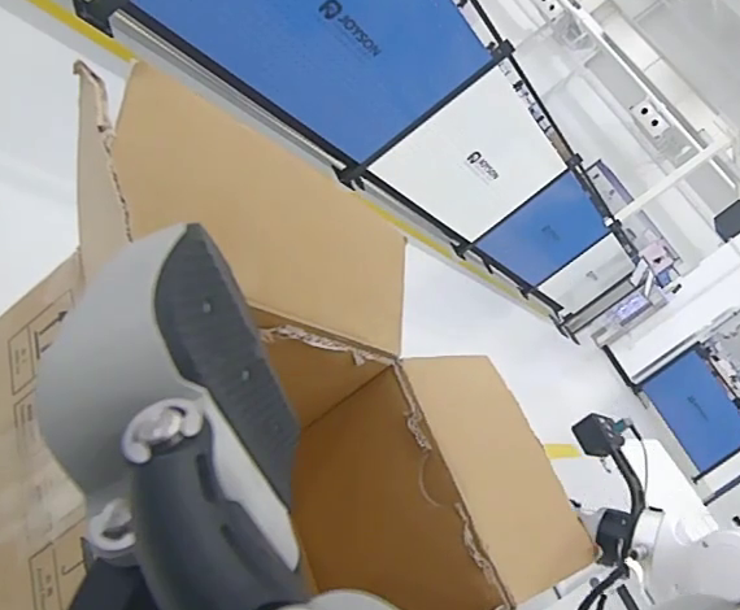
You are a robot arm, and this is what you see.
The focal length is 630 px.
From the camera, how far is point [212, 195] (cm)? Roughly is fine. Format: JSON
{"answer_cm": 42}
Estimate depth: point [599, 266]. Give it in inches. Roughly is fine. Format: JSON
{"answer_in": 226}
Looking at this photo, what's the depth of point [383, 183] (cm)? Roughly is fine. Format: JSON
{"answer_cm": 365}
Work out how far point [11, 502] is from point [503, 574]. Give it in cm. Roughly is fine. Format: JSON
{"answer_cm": 32}
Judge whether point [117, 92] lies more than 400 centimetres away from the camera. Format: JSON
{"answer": false}
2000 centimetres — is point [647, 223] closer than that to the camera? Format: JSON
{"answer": true}
